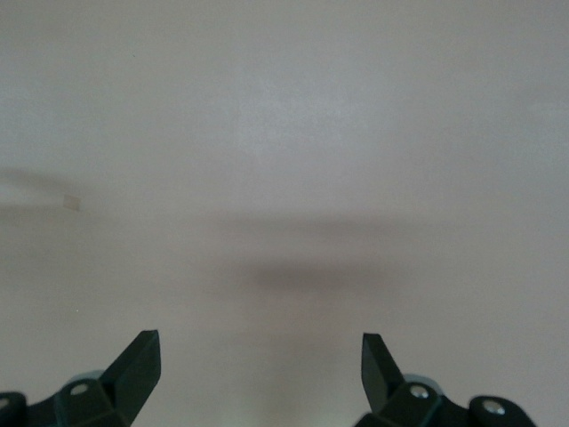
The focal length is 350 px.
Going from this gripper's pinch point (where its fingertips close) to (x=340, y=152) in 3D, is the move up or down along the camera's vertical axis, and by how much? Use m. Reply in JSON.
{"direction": "up", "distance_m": 0.158}

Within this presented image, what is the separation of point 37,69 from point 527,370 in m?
0.959

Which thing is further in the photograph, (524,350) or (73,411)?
(524,350)

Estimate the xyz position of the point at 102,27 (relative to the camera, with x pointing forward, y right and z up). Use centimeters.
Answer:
(52.8, -28.5, 29.1)

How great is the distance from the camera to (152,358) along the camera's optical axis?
0.145 m

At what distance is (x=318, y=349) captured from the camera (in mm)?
602

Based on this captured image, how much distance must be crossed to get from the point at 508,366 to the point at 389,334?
0.215 meters

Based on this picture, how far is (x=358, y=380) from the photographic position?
609mm

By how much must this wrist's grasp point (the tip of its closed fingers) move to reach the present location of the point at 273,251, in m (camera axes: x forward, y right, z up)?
(0.412, -0.011, -0.001)

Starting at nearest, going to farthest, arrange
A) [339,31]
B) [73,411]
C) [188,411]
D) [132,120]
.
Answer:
[73,411] < [339,31] < [132,120] < [188,411]

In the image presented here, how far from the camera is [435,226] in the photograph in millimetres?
559

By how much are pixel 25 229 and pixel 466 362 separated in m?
0.799

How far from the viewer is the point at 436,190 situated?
54.9cm

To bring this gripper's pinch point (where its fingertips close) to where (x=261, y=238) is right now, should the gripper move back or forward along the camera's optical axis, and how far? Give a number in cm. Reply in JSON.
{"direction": "forward", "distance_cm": 41.0}

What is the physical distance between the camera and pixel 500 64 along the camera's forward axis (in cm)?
51.3

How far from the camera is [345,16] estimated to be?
51.1 centimetres

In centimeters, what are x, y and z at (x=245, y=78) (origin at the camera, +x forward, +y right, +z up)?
(53.2, -6.3, 21.1)

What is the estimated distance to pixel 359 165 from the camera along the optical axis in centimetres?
54.7

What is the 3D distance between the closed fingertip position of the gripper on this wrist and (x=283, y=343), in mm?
470

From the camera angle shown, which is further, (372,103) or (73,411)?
(372,103)

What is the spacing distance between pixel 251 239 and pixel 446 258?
32.5 centimetres

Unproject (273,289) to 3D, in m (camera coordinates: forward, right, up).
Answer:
(0.588, -0.023, -0.127)

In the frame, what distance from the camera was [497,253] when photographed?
1.842 ft

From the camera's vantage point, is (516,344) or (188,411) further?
(188,411)

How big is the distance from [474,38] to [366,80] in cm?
16.8

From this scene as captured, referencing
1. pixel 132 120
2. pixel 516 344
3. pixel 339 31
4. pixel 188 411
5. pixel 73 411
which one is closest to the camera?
pixel 73 411

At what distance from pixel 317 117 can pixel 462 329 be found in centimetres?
43.3
